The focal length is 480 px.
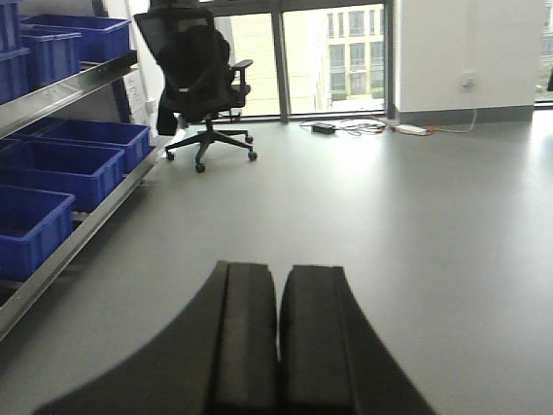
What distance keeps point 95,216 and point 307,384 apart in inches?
82.35

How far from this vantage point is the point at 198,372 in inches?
3.13

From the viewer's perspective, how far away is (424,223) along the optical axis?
7.036ft

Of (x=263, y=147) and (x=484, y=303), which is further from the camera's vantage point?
(x=263, y=147)

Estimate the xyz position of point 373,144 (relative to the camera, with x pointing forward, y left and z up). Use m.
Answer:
(3.119, -0.627, 0.409)

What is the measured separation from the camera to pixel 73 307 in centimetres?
177.3

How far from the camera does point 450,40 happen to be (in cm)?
322.2

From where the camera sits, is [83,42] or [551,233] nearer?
[551,233]

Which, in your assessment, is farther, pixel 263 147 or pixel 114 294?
pixel 263 147

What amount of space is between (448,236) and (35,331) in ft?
5.26

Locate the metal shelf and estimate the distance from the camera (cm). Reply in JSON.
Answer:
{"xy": [53, 92], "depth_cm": 177.2}

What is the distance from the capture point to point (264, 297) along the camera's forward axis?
10.4cm

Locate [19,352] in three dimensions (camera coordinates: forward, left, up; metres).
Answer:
(1.575, 0.829, -0.468)

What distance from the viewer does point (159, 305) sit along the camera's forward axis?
1.74m

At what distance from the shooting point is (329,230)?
2147 millimetres

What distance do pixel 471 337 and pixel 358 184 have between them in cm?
122.1

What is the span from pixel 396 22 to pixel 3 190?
2681 millimetres

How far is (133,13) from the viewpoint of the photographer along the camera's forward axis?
9.728ft
